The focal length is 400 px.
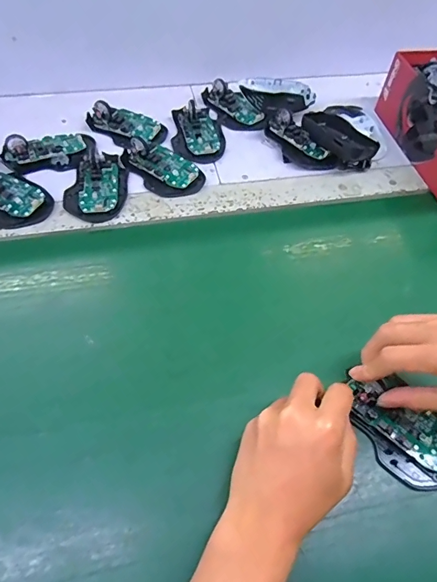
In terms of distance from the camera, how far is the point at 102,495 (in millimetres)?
314

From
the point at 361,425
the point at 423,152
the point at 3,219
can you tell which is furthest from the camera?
the point at 423,152

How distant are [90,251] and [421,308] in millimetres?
369

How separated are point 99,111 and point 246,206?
25.8cm

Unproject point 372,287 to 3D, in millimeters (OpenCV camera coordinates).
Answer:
(169, -4, 445)

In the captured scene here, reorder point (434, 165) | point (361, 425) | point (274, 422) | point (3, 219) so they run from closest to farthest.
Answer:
point (274, 422) → point (361, 425) → point (3, 219) → point (434, 165)

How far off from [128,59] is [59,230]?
32.5 cm

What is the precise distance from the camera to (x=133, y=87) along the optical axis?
2.105ft

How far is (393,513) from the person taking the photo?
312 millimetres

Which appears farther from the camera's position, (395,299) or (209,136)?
(209,136)

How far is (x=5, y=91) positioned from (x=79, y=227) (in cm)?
29.7

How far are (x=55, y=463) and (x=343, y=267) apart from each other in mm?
340

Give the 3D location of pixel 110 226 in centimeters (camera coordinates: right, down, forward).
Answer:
(-12.6, -7.5, 47.0)

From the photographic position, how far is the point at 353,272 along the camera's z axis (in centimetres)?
44.9

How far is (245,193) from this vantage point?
516 millimetres

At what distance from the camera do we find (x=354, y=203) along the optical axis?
0.515 metres

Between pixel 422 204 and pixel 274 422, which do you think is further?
pixel 422 204

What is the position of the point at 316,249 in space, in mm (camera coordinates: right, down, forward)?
(110, -46, 454)

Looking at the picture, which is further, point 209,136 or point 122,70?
point 122,70

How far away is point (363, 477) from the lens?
0.328 m

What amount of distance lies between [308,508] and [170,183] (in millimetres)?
389

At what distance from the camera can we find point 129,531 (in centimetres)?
30.3

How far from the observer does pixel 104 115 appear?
0.570 metres
